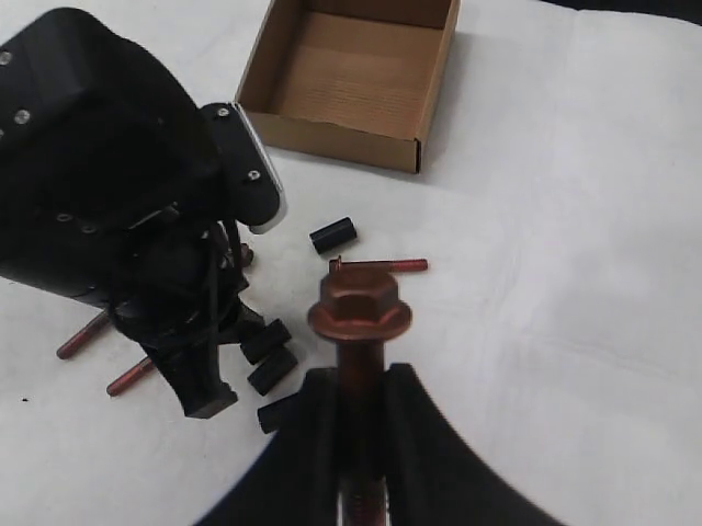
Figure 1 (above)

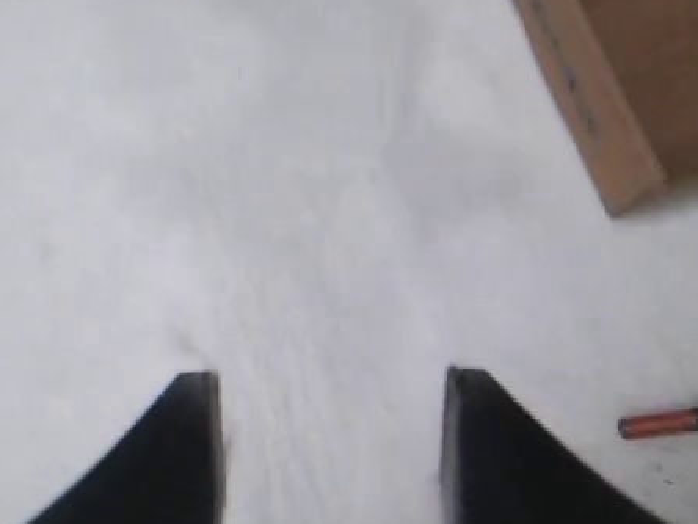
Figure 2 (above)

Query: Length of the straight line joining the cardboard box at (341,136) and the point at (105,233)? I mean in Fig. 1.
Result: 222 mm
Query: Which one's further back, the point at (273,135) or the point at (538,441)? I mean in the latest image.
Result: That would be the point at (273,135).
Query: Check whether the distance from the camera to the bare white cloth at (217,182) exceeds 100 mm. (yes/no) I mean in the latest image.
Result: yes
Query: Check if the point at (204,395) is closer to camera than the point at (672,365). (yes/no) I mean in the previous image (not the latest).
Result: yes
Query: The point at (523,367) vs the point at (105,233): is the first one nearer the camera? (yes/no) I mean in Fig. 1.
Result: no
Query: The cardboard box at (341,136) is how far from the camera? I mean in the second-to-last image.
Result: Maybe 415 mm.
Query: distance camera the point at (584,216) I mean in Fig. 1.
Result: 419 mm from the camera.
